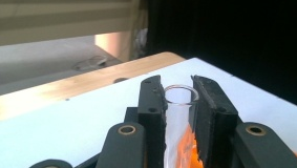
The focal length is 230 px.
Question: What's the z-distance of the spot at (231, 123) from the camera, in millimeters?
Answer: Along the camera's viewing axis, the spot at (231, 123) is 79 millimeters out.

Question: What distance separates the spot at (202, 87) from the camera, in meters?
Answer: From the lens, the spot at (202, 87) is about 0.097 meters away.

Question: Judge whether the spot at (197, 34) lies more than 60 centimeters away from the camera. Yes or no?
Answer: Yes.

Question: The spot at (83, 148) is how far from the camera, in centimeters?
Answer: The spot at (83, 148) sits 32.5 centimeters from the camera.

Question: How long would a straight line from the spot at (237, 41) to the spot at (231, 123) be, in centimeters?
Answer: In the real scene, the spot at (237, 41) and the spot at (231, 123) are separated by 124.5 centimeters, point to point.

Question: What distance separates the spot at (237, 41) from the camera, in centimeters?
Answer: The estimated depth of the spot at (237, 41) from the camera is 121.5 centimeters.

